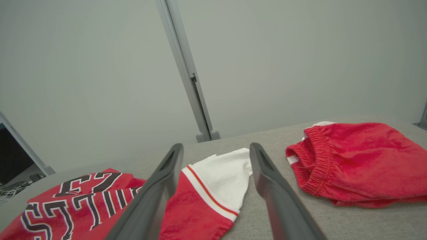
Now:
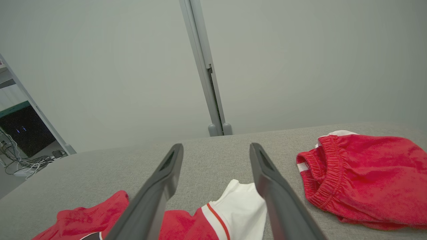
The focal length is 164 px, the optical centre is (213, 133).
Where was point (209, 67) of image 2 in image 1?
[193, 76]
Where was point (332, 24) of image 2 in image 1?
[303, 30]
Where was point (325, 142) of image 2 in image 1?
[310, 132]
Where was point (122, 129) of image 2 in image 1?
[106, 145]
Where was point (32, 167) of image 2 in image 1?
[7, 194]
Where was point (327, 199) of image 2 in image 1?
[319, 184]
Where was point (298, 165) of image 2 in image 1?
[288, 158]
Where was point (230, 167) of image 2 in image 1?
hidden
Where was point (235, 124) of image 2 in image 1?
[222, 130]
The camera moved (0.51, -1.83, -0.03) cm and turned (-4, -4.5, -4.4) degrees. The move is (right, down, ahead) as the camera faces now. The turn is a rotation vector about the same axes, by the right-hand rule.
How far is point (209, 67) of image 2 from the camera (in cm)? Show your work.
Match in image 1: (193, 76)
Lens distortion: small
With the camera's turn undone = (193, 76) rotated by (4, 4.5, 4.4) degrees = (211, 62)
Parallax in y = 62 − 67 = -5 px, too small to triangulate
Estimated depth ≈ 64.6 cm
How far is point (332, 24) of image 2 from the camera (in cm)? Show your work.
Match in image 1: (303, 30)
Lens distortion: too large to triangulate
Estimated depth ≈ 50.5 cm
